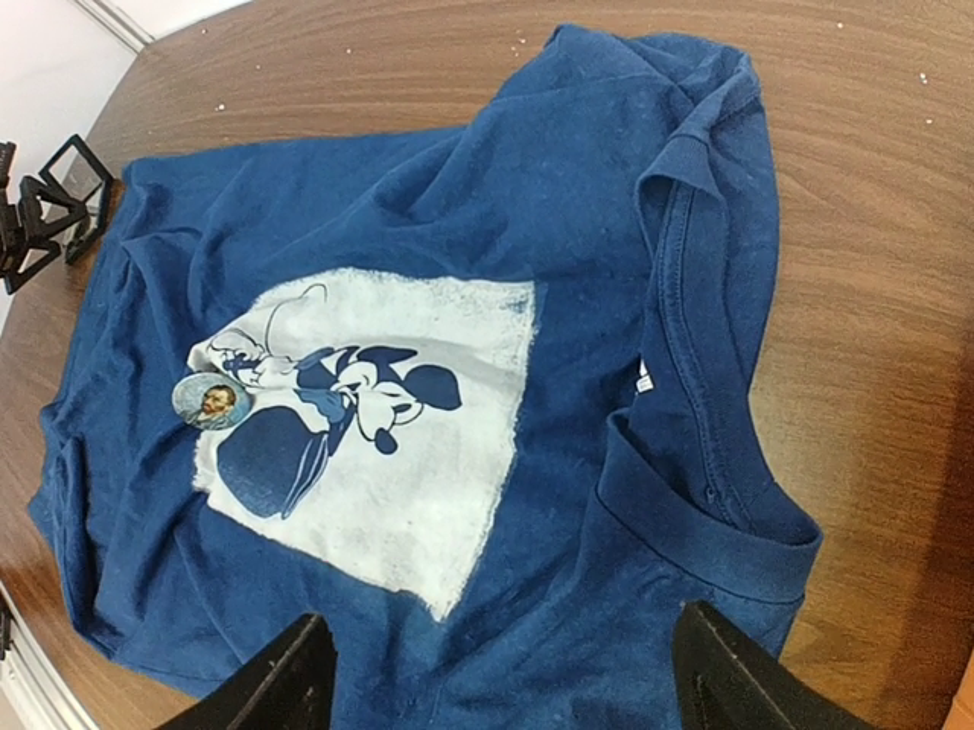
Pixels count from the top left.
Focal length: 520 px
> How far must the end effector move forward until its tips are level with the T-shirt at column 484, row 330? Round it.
It's 15 cm.
